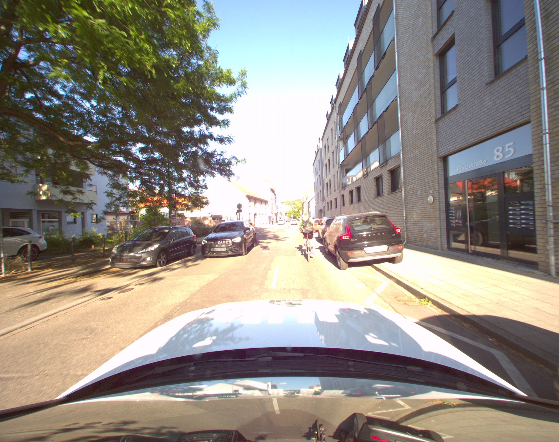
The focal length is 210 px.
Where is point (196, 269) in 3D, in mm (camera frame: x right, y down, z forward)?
(-2942, 1663, 7056)

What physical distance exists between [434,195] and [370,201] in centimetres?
641

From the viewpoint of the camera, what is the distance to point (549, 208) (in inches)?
167

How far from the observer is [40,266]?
25.9 feet

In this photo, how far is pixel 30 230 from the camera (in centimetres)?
967

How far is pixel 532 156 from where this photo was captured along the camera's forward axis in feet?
14.8

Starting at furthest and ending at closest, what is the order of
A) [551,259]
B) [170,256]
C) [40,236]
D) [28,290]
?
[40,236], [170,256], [28,290], [551,259]

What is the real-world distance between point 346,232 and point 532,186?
404 cm

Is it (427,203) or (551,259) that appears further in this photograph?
(427,203)

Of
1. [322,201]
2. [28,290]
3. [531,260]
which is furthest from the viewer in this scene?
[322,201]

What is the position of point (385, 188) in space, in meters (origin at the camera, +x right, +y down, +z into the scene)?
(5.73, -1.72, 11.69)

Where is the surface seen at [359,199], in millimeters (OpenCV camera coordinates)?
(6286, -1616, 17307)

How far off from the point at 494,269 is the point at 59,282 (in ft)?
36.7

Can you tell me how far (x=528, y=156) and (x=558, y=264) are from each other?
228 centimetres

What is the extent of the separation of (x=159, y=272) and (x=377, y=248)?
6905 millimetres

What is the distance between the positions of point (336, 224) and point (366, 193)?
905cm

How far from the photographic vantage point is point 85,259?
918 cm

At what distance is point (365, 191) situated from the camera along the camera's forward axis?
15.1m

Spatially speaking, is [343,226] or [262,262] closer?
[343,226]

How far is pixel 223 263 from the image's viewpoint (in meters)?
7.73

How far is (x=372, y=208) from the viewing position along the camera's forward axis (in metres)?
13.8

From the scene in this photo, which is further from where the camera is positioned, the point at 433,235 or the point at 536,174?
the point at 433,235

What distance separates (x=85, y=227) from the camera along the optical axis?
20.3 m
